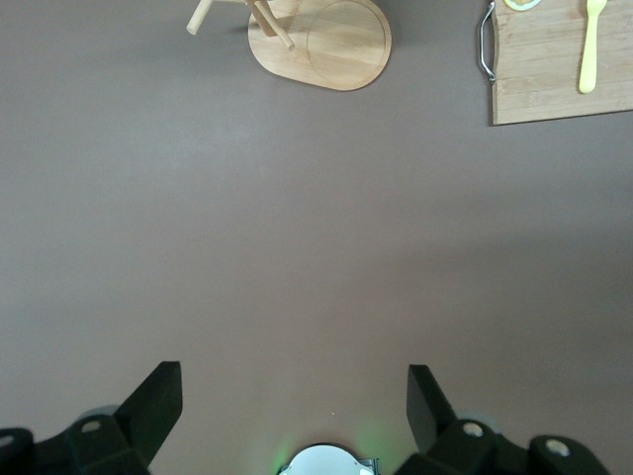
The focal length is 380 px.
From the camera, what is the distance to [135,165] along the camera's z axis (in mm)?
639

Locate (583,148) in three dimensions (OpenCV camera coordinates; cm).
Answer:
(42.1, -14.8, 60.6)

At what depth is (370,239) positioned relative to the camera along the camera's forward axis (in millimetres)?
649

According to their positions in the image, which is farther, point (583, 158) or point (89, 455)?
point (583, 158)

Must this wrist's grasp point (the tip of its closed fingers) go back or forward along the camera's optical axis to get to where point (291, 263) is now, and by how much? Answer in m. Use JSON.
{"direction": "forward", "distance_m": 0.499}

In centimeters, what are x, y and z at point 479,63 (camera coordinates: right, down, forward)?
(24.6, -27.4, 58.7)

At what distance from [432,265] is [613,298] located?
318mm

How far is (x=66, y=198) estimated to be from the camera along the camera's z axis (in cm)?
65.3

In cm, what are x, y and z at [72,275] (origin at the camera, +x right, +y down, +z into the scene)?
(-44.3, 6.1, 68.2)

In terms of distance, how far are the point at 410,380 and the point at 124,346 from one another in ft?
2.305

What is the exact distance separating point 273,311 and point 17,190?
0.487 metres

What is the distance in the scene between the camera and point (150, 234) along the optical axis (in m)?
0.662

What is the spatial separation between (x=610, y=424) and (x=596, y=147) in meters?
0.502

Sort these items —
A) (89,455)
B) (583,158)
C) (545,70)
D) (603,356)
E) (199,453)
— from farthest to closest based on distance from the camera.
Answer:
(199,453) > (603,356) > (583,158) > (545,70) > (89,455)

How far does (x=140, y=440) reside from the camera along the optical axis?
0.118 metres

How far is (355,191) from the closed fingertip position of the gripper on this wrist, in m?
0.497

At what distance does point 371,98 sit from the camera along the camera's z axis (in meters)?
0.603

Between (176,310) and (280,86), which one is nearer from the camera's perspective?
(280,86)

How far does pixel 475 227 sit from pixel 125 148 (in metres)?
0.597

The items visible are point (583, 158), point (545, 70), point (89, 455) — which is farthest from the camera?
point (583, 158)

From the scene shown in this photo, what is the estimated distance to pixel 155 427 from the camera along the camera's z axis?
0.129 meters

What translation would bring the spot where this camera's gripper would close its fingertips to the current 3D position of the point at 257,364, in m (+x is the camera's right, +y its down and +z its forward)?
(-0.104, 0.164, 0.541)

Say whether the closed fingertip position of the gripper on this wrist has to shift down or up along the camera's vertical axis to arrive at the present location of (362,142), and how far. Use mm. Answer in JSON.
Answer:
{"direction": "up", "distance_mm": 221}

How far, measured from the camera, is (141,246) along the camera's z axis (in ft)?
2.188

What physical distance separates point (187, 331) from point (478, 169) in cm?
57.6

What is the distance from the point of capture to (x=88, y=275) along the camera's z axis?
2.235 ft

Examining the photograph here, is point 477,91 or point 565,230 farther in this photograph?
point 565,230
